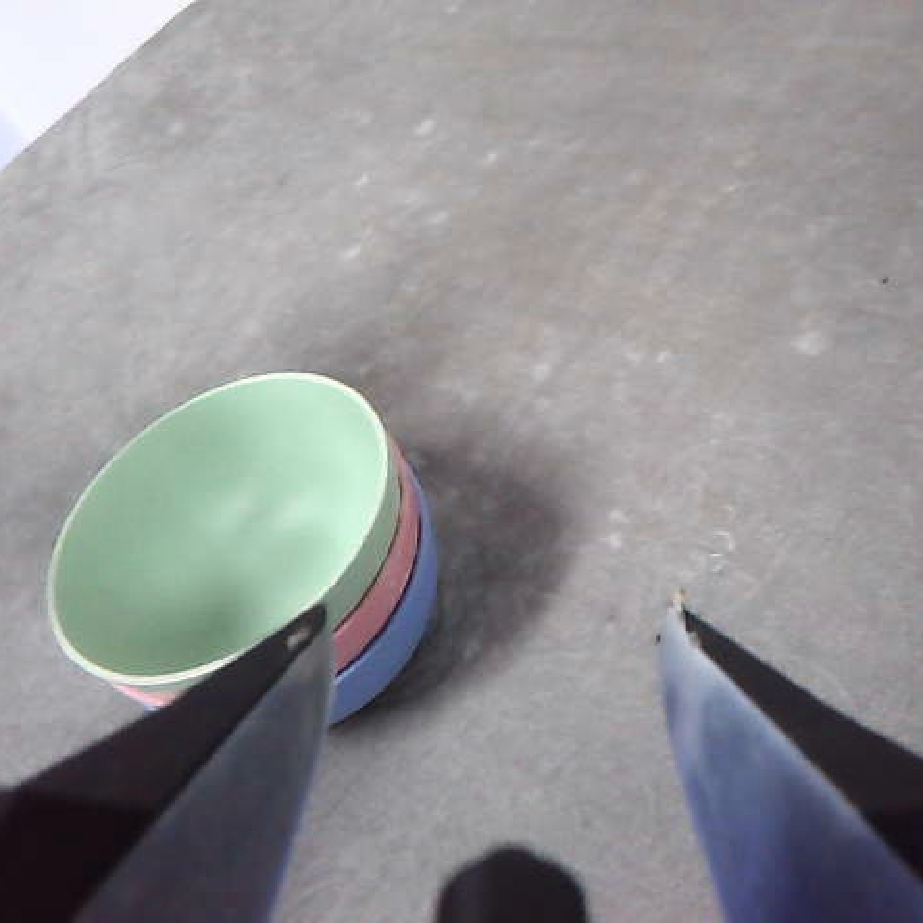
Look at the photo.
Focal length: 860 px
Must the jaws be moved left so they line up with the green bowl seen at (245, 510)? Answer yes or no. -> Yes
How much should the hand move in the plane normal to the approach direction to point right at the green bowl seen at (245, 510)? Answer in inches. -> It's 4.8 inches left and 4.1 inches down.
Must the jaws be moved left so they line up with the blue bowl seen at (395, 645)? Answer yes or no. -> Yes
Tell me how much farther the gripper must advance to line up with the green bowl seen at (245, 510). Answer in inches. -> Around 10.6 inches to go.
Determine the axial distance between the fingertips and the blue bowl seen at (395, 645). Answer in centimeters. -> 18.8 centimeters in the pointing direction.
